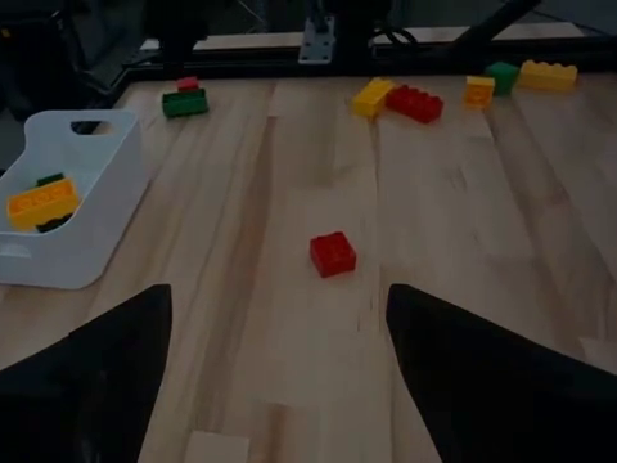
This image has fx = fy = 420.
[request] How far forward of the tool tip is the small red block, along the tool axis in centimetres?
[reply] It's 24.2 cm.
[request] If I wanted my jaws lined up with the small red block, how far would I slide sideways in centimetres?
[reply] 6.4 cm to the right, more or less.
